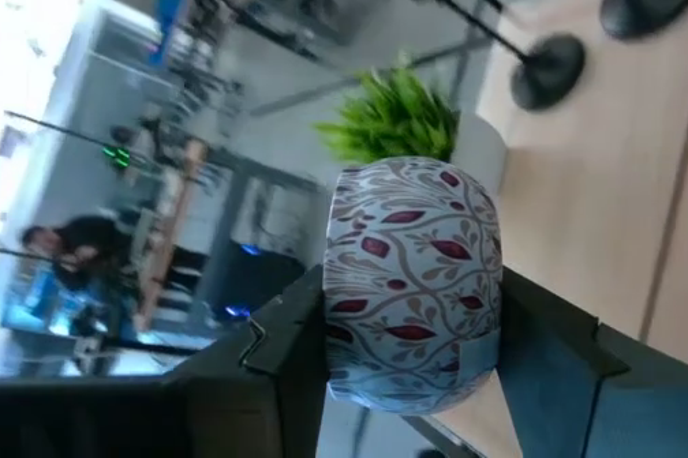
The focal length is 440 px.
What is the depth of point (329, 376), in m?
0.093
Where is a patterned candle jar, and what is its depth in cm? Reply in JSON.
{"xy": [411, 284], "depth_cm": 8.6}
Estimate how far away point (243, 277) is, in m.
2.917
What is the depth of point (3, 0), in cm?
304.6
